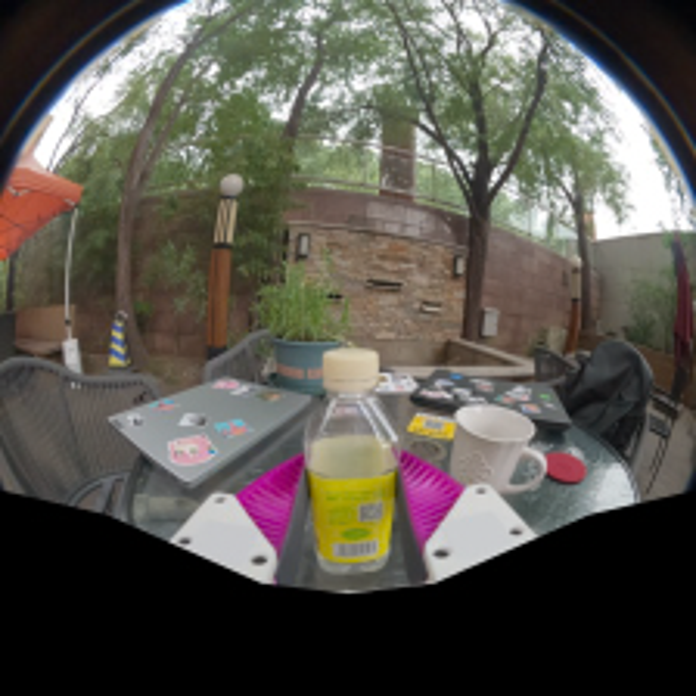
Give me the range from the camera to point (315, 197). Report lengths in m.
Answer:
3.15 metres
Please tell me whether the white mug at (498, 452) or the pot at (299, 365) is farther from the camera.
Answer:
The pot
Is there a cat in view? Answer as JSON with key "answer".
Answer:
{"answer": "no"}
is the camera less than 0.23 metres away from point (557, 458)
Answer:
No
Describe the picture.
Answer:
An outdoor patio with a glass table holding a bottle, a mug, a potted plant and sticker-covered laptops, with trees and a stone wall behind.
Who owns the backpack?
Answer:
Can't tell from the photo.
